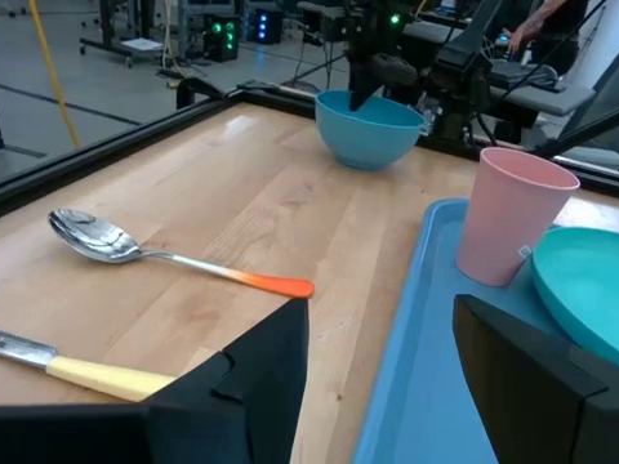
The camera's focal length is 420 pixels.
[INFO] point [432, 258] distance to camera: 40.4 centimetres.
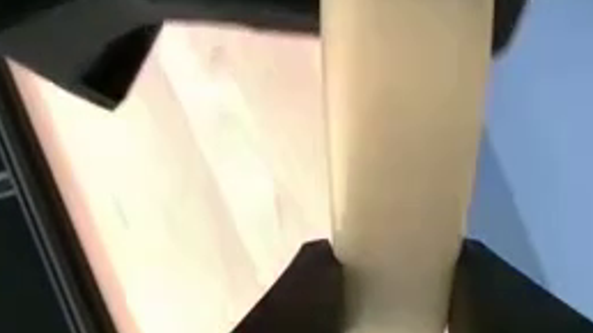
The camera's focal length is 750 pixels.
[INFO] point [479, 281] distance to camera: 8.9 centimetres.
